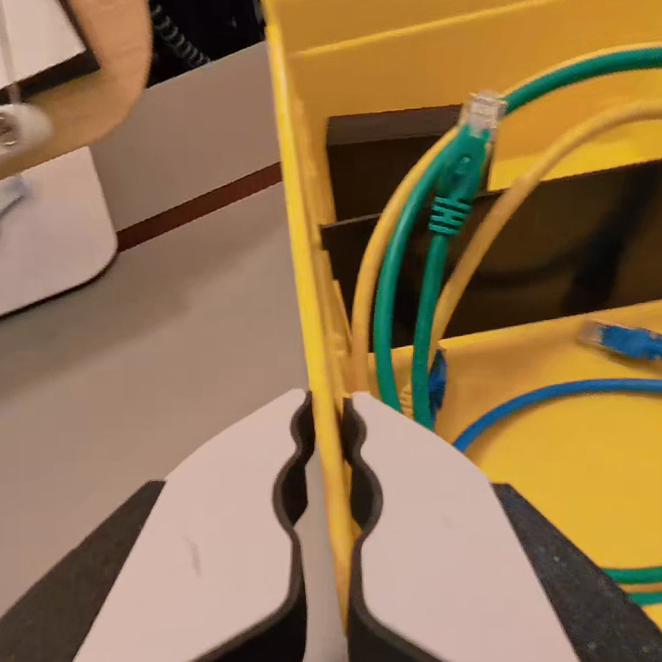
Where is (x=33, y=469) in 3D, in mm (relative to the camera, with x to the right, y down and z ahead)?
(-146, 70, 240)

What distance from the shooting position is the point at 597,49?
299mm

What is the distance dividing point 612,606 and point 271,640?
4.8cm

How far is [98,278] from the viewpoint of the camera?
324 mm

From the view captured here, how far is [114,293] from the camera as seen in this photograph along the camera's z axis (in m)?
0.313

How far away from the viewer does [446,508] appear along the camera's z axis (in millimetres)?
84

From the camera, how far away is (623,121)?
0.609 ft

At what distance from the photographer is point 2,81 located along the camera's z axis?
228mm

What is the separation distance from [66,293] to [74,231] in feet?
0.168

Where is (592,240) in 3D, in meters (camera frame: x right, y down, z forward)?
(0.105, -0.032, 0.219)

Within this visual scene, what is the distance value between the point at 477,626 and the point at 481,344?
0.194 meters

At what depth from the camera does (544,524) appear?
0.265 ft

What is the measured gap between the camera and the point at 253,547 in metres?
0.075

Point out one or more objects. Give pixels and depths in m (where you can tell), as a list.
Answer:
- yellow cord (642, 116)
- green ethernet cord (453, 197)
- yellow bin (477, 23): 0.285 m
